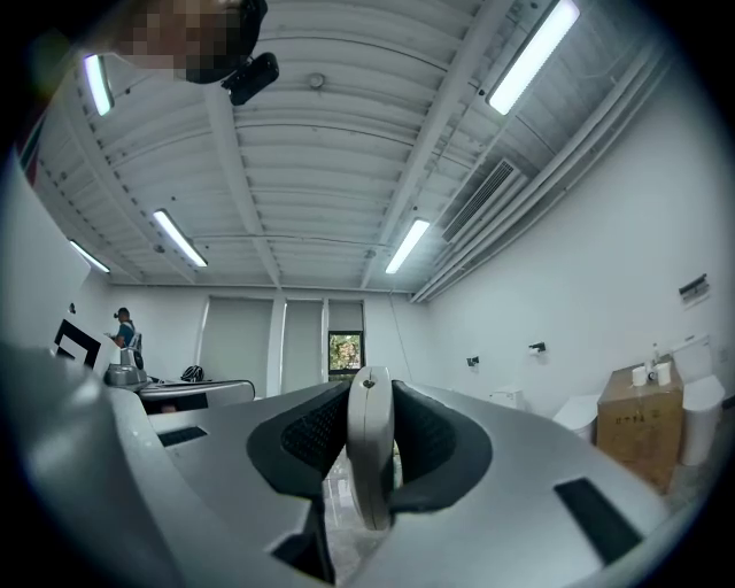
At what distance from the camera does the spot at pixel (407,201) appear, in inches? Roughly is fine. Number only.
84
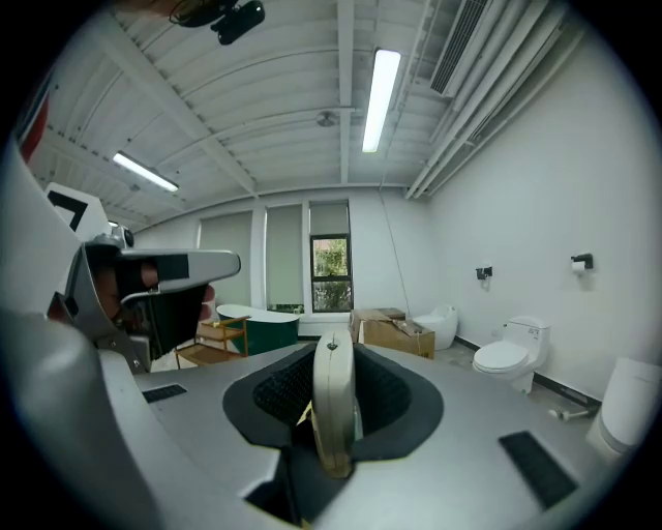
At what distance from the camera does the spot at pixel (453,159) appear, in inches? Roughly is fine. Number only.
74
